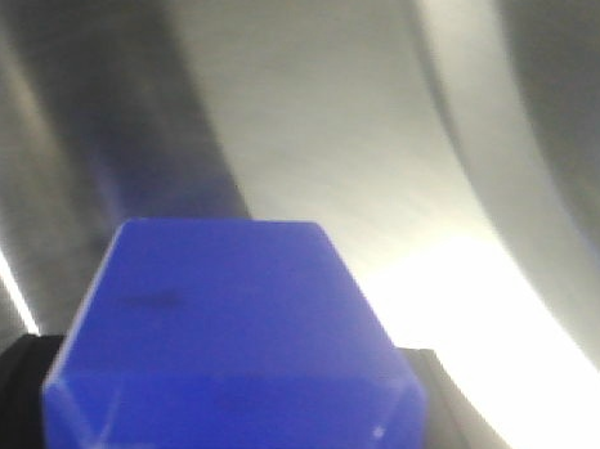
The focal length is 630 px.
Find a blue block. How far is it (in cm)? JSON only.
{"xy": [233, 405], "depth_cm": 7.3}
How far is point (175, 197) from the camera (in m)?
0.18
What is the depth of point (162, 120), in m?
0.18
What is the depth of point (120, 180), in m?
0.18
